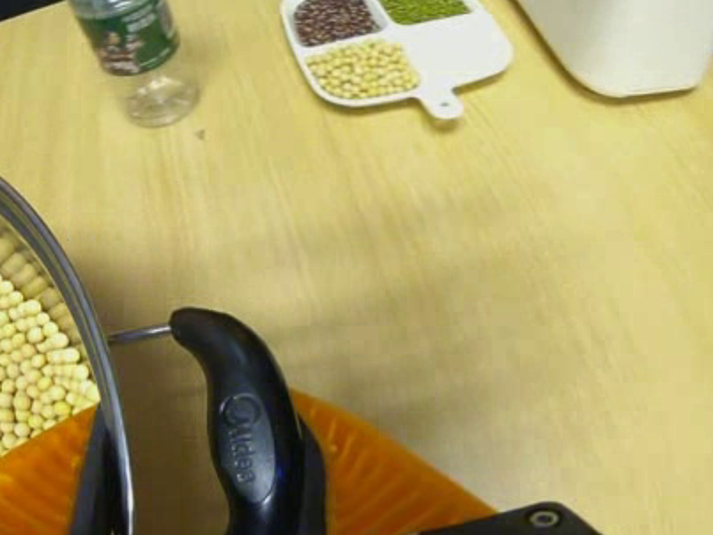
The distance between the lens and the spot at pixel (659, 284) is 311 mm.
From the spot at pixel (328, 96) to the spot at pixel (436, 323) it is 182 mm.
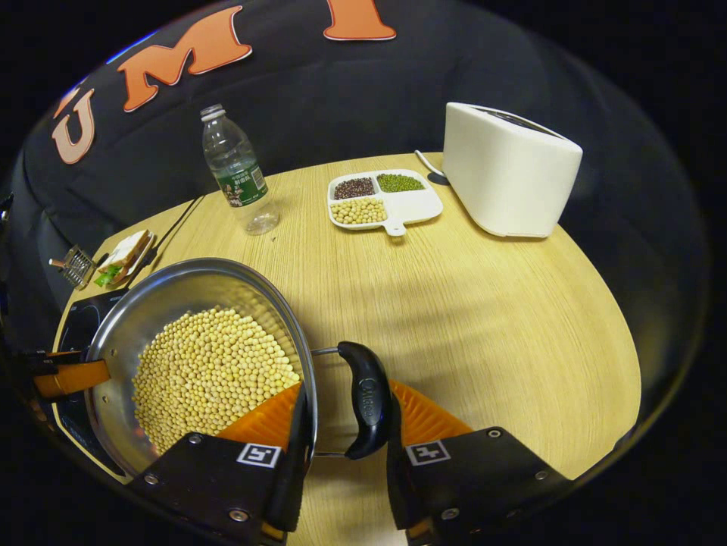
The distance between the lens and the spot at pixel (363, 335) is 211 mm.
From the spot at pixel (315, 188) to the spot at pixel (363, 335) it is 321 mm.
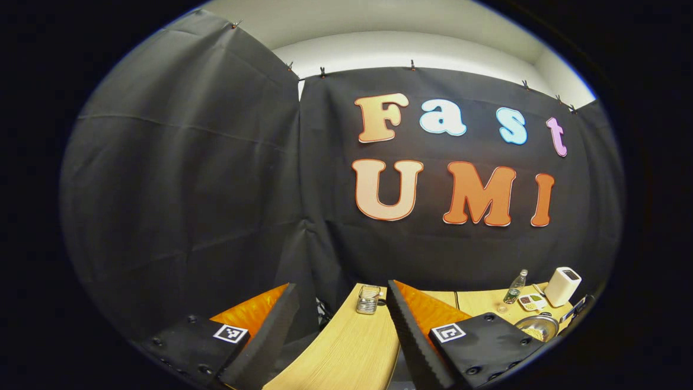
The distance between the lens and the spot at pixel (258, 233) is 653 mm.
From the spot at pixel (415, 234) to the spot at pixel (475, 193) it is 345 mm.
